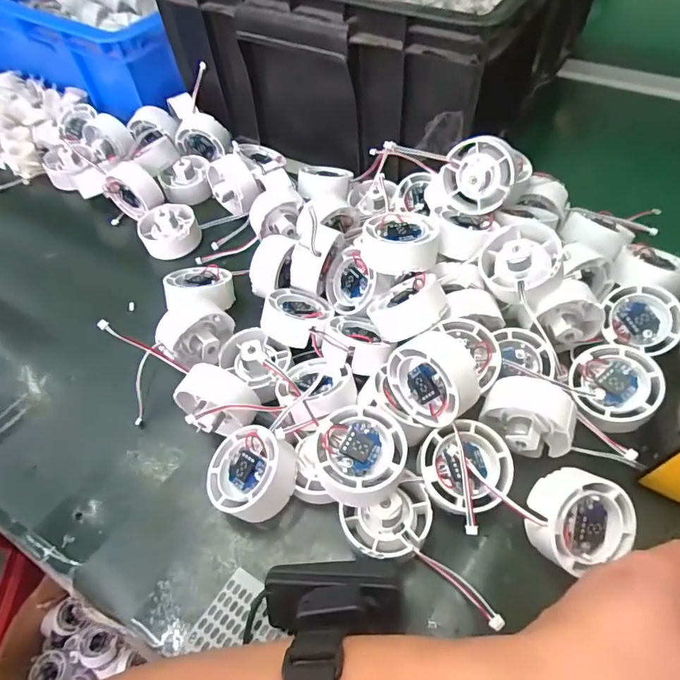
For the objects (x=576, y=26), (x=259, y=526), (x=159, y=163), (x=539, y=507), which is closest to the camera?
(x=539, y=507)

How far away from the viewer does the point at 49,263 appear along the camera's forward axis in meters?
0.469

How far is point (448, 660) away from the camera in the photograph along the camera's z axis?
18.9cm

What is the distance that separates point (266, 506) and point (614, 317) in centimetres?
27.8

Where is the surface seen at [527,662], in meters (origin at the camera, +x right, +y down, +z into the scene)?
(0.075, 0.129, 0.186)

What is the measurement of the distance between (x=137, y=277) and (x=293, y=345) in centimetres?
25.2

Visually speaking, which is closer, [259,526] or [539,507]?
[539,507]

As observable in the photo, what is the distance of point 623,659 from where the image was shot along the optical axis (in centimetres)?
17.9

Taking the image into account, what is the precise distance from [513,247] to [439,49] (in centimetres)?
16.4

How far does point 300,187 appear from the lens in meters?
0.453

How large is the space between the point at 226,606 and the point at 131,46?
0.519 m

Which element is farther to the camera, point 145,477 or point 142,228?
point 142,228

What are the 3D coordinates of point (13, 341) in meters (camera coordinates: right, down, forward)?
(-0.289, 0.002, 0.410)

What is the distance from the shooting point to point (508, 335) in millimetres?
326

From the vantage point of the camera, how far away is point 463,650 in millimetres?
192

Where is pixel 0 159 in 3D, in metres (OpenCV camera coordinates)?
(-0.395, -0.210, 0.539)

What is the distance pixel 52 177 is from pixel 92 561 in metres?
0.425

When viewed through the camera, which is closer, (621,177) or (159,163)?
(159,163)

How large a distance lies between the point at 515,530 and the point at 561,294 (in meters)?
0.163

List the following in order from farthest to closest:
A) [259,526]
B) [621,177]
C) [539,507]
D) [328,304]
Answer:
[621,177]
[328,304]
[259,526]
[539,507]

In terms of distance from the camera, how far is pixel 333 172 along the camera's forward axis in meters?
0.458

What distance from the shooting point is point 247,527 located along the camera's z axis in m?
0.299

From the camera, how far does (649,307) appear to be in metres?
0.335
